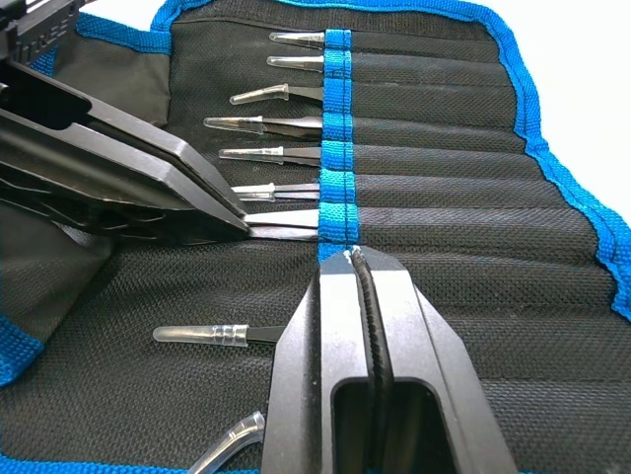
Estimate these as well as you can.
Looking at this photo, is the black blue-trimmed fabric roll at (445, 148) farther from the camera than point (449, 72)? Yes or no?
No
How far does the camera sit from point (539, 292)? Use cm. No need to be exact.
Roughly 11 cm
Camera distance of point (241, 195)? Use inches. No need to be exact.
Roughly 5 in
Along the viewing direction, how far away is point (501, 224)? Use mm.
Roughly 116 mm
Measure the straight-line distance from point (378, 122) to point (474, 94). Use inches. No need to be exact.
Roughly 2 in
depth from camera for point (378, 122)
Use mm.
Roughly 156 mm
